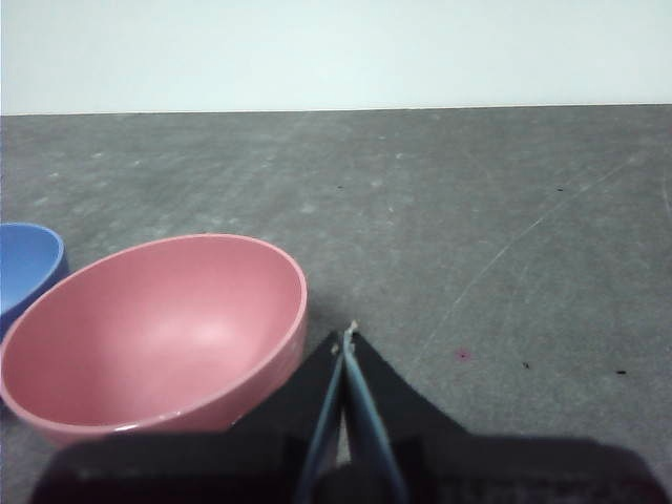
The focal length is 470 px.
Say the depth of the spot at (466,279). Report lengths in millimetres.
Around 370 mm.
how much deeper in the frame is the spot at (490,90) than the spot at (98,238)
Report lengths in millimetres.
Around 257 mm.
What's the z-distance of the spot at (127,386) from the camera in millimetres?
Around 286 mm.
